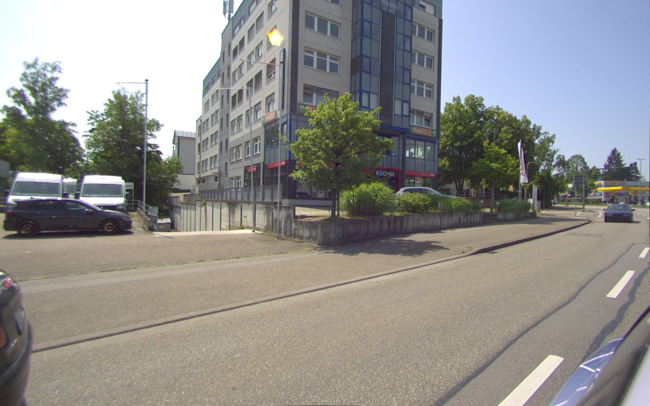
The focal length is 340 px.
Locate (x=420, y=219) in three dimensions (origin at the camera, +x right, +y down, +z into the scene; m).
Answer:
(4.73, 0.90, 15.92)

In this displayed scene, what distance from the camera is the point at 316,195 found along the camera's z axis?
30631 millimetres

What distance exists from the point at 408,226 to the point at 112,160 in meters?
43.6

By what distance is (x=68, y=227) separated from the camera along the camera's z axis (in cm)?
1344

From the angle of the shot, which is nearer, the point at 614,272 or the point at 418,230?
the point at 614,272

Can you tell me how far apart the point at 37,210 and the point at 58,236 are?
1168 millimetres

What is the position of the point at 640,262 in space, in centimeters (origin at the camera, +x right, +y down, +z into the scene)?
(775, 148, 814)

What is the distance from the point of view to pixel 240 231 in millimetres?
16576

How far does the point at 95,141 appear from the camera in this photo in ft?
141

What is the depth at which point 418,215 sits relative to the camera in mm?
15812

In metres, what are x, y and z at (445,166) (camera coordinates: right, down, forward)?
(23.44, -5.89, 63.14)

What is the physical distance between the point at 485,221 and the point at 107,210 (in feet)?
68.2

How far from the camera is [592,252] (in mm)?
9702

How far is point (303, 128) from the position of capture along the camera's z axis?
1285cm

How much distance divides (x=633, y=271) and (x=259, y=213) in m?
13.9

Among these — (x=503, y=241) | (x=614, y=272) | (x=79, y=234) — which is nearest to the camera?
(x=614, y=272)

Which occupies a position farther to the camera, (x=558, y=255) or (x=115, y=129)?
(x=115, y=129)

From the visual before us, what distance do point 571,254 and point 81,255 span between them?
1360 cm

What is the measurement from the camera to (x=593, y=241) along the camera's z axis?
41.5ft

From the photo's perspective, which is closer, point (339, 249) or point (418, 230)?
point (339, 249)

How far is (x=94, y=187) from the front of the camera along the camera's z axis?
18.1 meters

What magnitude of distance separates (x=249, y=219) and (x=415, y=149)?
22.5m

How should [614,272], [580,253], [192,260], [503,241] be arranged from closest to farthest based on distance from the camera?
[614,272] → [192,260] → [580,253] → [503,241]
